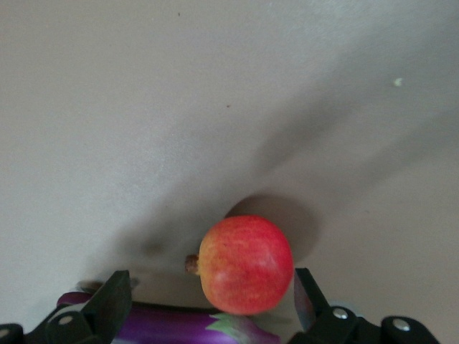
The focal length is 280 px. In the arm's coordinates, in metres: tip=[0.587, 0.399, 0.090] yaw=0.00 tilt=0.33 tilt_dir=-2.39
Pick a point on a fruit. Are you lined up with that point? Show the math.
Fruit: at (245, 265)
Going straight down, the gripper lands at: (233, 228)
Offset right in the image ≈ 0.014 m
Offset up in the image ≈ -0.016 m
Image right, in the arm's axes = (cos(yaw), sin(yaw)) = (cos(0.00), sin(0.00)) = (1.000, 0.000)
Image up, in the arm's axes = (-sin(yaw), cos(yaw)) = (0.000, 1.000)
Move = offset right × image right + offset up × image up = 0.014 × (1.000, 0.000) + (-0.016) × (0.000, 1.000) = (0.014, -0.016) m
Goal = tip + move = (0.587, 0.399) + (0.014, -0.016) = (0.601, 0.383) m
Distance to move = √(0.014² + (-0.016)²) = 0.021 m
Lined up (within 0.02 m)? 0.021 ≥ 0.02, so no
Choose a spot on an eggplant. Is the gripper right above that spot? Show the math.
Eggplant: at (165, 327)
Going straight down, the gripper lands at: (233, 228)
Offset right in the image ≈ -0.075 m
Offset up in the image ≈ -0.132 m
Image right, in the arm's axes = (cos(yaw), sin(yaw)) = (cos(0.00), sin(0.00)) = (1.000, 0.000)
Image up, in the arm's axes = (-sin(yaw), cos(yaw)) = (0.000, 1.000)
Move = offset right × image right + offset up × image up = -0.075 × (1.000, 0.000) + (-0.132) × (0.000, 1.000) = (-0.075, -0.132) m
Goal = tip + move = (0.587, 0.399) + (-0.075, -0.132) = (0.512, 0.267) m
Distance to move = √((-0.075)² + (-0.132)²) = 0.152 m
Lined up (within 0.02 m)? 0.152 ≥ 0.02, so no
